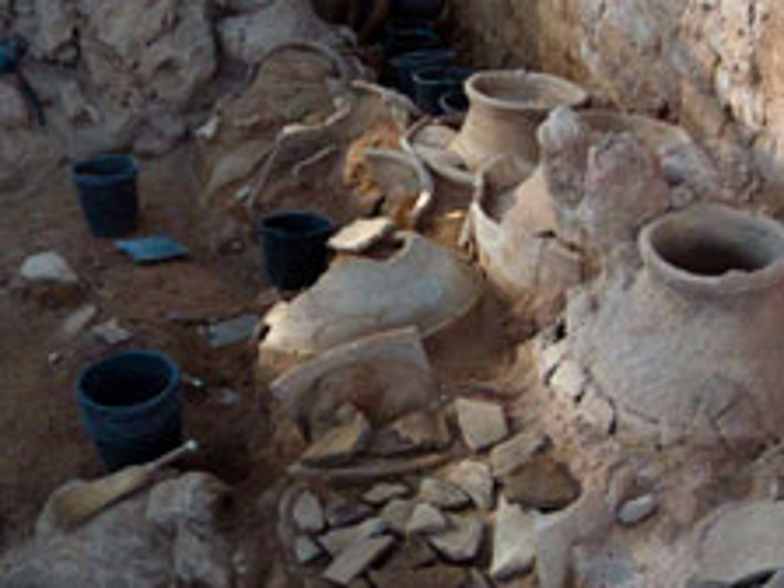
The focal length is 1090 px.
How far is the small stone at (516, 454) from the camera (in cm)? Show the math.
Edges: (491, 470), (543, 437)
True span ≈ 17.4 cm
Apparent span = √((543 - 491)² + (470 - 437)²) = 62 px
Distance from the camera = focal length · true span / apparent span = 1090 · 17.4 / 62 = 305.9 cm
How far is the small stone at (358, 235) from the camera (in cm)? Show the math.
Edges: (333, 250), (391, 219)
True span ≈ 25.4 cm
Apparent span = √((391 - 333)² + (250 - 219)²) = 66 px
Distance from the camera = focal length · true span / apparent span = 1090 · 25.4 / 66 = 419.5 cm
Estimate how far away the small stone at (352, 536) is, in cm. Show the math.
Edges: (323, 548), (382, 519)
True span ≈ 17.6 cm
Apparent span = √((382 - 323)² + (548 - 519)²) = 66 px
Distance from the camera = focal length · true span / apparent span = 1090 · 17.6 / 66 = 290.7 cm
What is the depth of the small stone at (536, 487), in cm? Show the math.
Edges: (500, 488), (581, 488)
True span ≈ 21.8 cm
Apparent span = 581 - 500 = 81 px
Distance from the camera = focal length · true span / apparent span = 1090 · 21.8 / 81 = 293.4 cm
